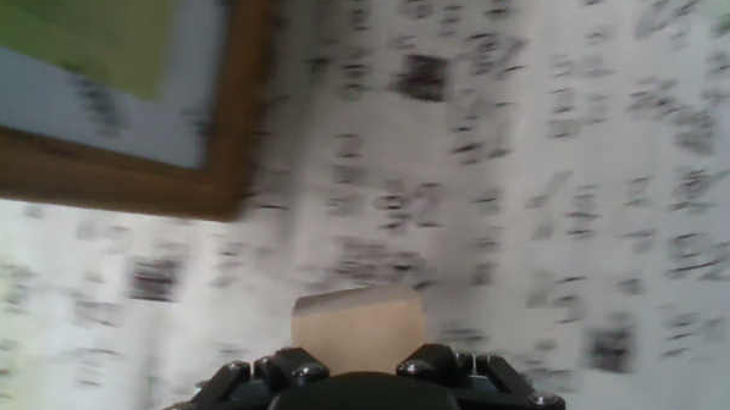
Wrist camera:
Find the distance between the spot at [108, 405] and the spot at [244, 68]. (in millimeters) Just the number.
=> 219
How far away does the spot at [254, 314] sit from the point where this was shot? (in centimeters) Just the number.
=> 33.7
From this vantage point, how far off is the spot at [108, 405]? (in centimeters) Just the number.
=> 33.7
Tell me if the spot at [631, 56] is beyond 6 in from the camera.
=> Yep
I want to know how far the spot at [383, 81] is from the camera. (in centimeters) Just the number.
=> 34.4
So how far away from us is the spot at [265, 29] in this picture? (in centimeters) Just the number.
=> 34.4
